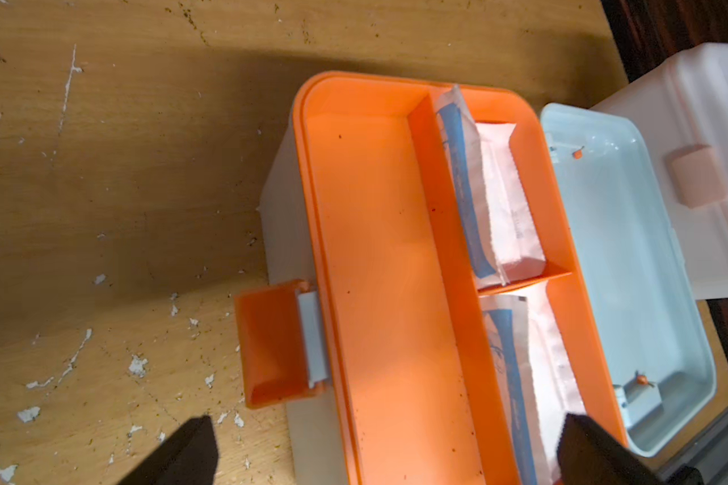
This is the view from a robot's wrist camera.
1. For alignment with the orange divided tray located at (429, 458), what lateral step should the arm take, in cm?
2.3 cm to the right
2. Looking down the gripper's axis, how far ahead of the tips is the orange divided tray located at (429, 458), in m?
approx. 0.052 m
